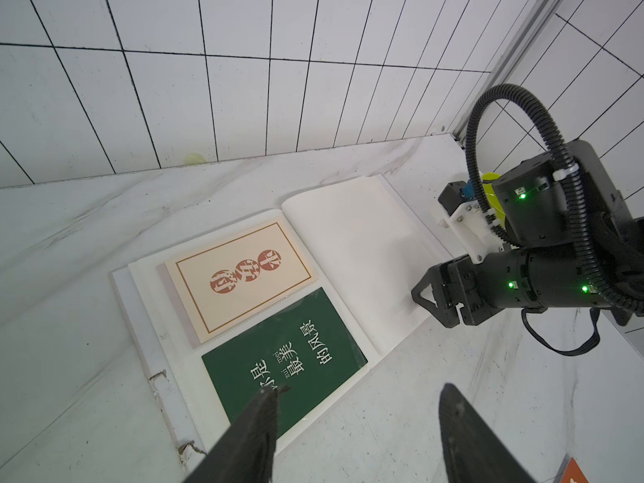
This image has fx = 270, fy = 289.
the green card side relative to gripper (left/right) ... Left
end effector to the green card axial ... 151 millimetres
